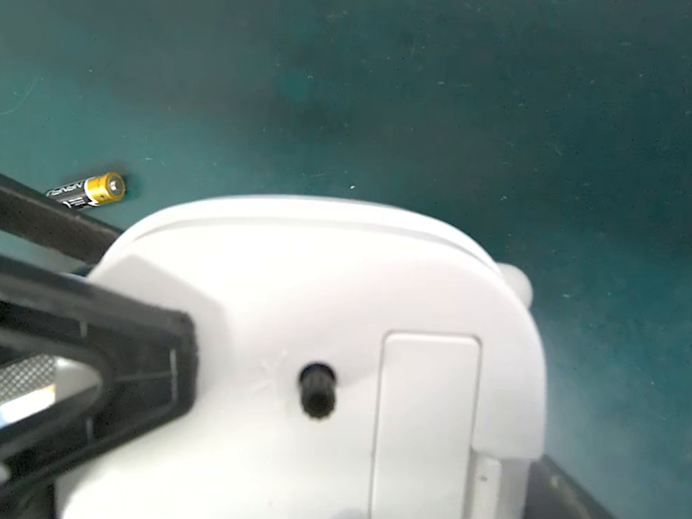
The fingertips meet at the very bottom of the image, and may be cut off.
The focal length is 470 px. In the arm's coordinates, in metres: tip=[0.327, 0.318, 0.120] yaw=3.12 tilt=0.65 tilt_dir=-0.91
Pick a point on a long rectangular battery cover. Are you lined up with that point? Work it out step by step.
Long rectangular battery cover: at (428, 446)
Going straight down, the gripper lands at: (283, 486)
Error right in the picture ≈ 0.030 m
Error up in the picture ≈ 0.015 m
Picture right, in the arm's axes = (cos(yaw), sin(yaw)) = (cos(3.12), sin(3.12)) = (-1.000, 0.022)
Picture up, in the arm's axes = (-sin(yaw), cos(yaw)) = (-0.022, -1.000)
Move = error right × picture right + error up × picture up = 0.030 × (-1.000, 0.022) + 0.015 × (-0.022, -1.000) = (-0.030, -0.014) m
Goal = tip + move = (0.327, 0.318) + (-0.030, -0.014) = (0.297, 0.304) m
Length of the move = √((-0.030)² + (-0.014)²) = 0.033 m
Lined up (within 0.02 m)? 0.033 ≥ 0.02, so no
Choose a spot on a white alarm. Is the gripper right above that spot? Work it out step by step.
White alarm: at (252, 273)
Going straight down, the gripper lands at: (283, 486)
Error right in the picture ≈ 0.003 m
Error up in the picture ≈ 0.042 m
Picture right, in the arm's axes = (cos(yaw), sin(yaw)) = (cos(3.12), sin(3.12)) = (-1.000, 0.022)
Picture up, in the arm's axes = (-sin(yaw), cos(yaw)) = (-0.022, -1.000)
Move = error right × picture right + error up × picture up = 0.003 × (-1.000, 0.022) + 0.042 × (-0.022, -1.000) = (-0.004, -0.042) m
Goal = tip + move = (0.327, 0.318) + (-0.004, -0.042) = (0.323, 0.276) m
Length of the move = √((-0.004)² + (-0.042)²) = 0.042 m
Lined up (within 0.02 m)? 0.042 ≥ 0.02, so no
